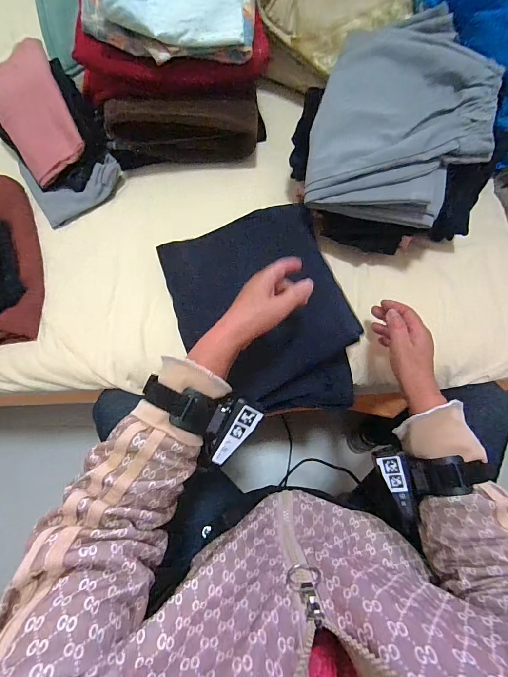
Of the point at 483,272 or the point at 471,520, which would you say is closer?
the point at 471,520

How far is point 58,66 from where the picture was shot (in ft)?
1.868

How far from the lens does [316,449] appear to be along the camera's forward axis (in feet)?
2.846

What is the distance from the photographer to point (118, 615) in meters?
0.210

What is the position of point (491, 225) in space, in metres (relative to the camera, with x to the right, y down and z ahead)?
(0.374, -0.178, 0.519)

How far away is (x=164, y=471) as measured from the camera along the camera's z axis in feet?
0.914

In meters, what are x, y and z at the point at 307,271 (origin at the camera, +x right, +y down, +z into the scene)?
(0.079, -0.100, 0.486)

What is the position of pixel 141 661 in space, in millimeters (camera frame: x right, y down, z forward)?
(-60, 174, 178)

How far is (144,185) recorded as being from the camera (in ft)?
1.919

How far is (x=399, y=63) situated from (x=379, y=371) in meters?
0.429

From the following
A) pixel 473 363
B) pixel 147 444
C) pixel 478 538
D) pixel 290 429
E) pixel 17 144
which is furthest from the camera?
pixel 290 429

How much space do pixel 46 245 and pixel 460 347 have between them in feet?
2.244

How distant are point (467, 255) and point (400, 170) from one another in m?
0.195

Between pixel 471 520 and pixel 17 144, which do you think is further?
pixel 17 144

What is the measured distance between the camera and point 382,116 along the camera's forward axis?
0.434 m

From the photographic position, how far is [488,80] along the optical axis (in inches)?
16.37

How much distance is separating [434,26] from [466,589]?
0.657 metres

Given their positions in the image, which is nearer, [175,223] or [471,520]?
[471,520]

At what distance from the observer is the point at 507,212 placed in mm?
534

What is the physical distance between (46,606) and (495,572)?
34.1cm

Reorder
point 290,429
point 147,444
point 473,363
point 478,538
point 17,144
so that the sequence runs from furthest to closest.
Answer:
point 290,429
point 17,144
point 473,363
point 478,538
point 147,444

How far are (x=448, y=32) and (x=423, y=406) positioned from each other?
487 mm

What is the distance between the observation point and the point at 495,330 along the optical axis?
495mm
